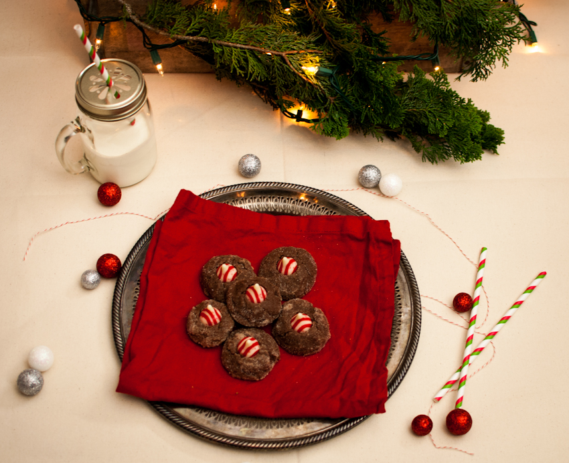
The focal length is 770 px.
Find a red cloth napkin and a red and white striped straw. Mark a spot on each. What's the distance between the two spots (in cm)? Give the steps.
Red cloth napkin: at (291, 377), depth: about 81.5 cm
Red and white striped straw: at (470, 326), depth: about 89.1 cm
Offset across the image: about 21.3 cm
Depth offset = 89.1 - 81.5 = 7.6 cm
Straight-line distance = sqrt(offset across the image^2 + depth offset^2) = sqrt(21.3^2 + 7.6^2) = 22.6 cm
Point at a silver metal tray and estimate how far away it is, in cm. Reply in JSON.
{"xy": [262, 425], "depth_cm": 80.1}
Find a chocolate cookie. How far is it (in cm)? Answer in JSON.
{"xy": [290, 271], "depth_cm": 84.9}
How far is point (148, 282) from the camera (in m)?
0.85
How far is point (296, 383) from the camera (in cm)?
81.3
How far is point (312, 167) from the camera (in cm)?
100.5
